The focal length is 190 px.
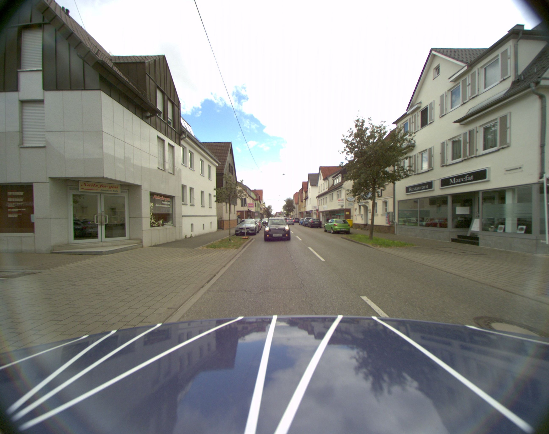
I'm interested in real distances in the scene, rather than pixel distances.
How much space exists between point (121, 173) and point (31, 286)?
493cm

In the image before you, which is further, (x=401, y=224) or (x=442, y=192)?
(x=401, y=224)

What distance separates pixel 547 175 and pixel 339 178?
23961 millimetres

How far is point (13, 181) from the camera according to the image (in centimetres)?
708

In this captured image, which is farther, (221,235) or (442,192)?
(221,235)

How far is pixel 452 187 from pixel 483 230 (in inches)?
108

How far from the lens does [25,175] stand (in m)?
7.07

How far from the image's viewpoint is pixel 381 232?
55.2ft

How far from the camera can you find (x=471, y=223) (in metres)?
11.4

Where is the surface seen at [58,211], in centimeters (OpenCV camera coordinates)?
(-842, -29, 747)

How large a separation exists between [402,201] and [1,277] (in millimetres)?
19468

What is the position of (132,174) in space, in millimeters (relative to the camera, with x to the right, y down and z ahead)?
(-6391, -1964, 8596)

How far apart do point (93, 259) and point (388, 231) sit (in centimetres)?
1835

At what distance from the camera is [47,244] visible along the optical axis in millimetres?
7146

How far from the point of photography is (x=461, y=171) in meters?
9.82

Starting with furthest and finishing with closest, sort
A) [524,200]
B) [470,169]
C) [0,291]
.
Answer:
1. [524,200]
2. [470,169]
3. [0,291]

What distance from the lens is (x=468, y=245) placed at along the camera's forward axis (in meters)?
9.42

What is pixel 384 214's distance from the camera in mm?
17004

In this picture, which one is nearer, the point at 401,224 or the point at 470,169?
the point at 470,169

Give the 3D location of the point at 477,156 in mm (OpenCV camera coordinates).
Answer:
(9448, -2936, 9007)

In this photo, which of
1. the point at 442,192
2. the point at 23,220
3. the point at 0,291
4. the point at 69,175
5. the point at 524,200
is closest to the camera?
the point at 0,291

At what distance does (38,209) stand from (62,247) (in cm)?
159

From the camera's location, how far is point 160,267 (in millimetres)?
6410
